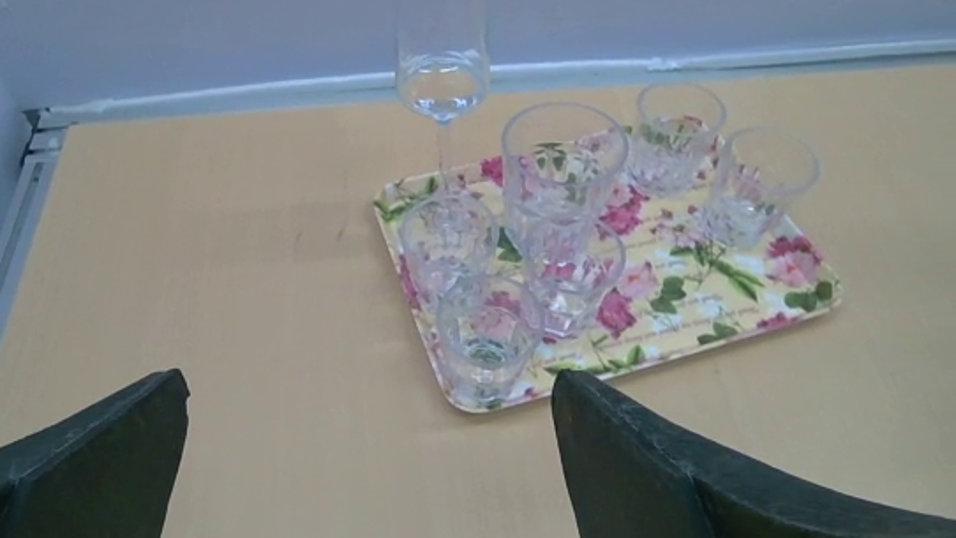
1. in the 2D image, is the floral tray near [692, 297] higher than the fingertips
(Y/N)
Y.
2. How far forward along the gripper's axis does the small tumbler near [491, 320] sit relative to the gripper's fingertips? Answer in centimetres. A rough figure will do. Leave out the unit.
22
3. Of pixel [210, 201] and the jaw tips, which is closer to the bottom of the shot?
The jaw tips.
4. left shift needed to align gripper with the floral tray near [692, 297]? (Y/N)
N.
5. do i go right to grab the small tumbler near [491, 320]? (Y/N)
Y.
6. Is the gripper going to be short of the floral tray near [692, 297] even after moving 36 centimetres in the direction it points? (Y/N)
N.
